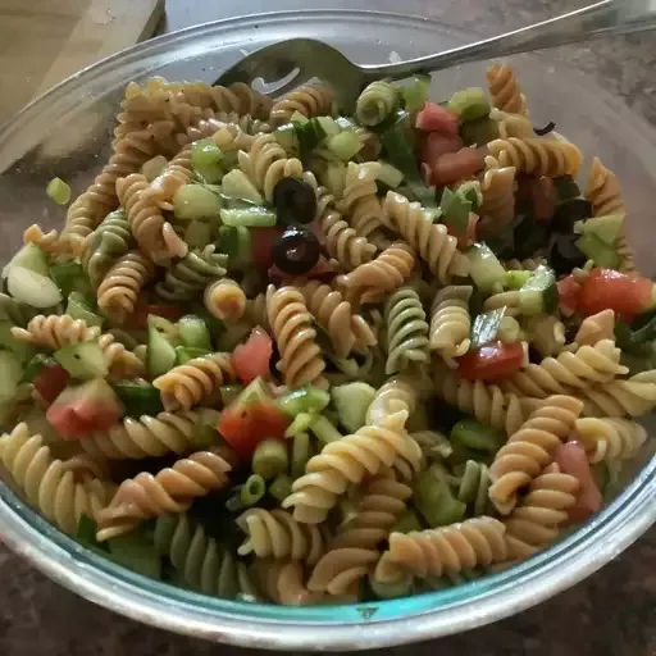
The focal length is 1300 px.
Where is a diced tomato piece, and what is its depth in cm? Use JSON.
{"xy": [583, 475], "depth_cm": 37.0}
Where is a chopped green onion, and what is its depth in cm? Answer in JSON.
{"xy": [269, 459], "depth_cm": 37.2}
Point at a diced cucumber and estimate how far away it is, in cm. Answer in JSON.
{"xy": [159, 351], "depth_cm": 39.9}
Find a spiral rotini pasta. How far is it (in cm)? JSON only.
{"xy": [350, 465], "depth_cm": 36.3}
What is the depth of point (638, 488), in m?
0.37
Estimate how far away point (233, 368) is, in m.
0.40
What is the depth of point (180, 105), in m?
0.47
